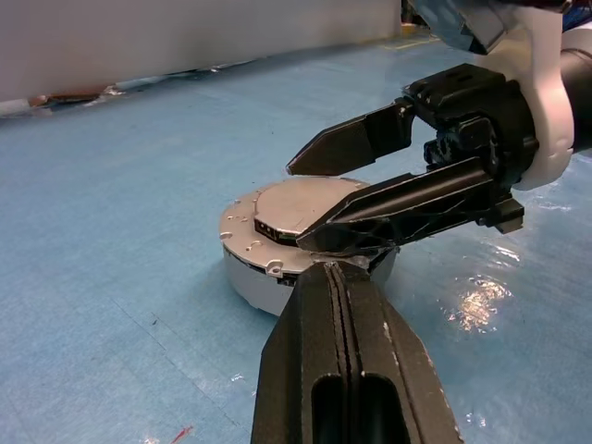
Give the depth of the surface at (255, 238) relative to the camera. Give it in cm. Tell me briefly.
That's 17.4 cm.
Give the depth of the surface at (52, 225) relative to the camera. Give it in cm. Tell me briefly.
That's 25.5 cm.
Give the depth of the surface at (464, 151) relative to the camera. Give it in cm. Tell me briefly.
That's 14.4 cm.
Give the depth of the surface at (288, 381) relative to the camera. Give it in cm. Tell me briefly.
That's 6.1 cm.
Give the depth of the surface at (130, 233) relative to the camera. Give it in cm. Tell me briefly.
That's 24.5 cm.
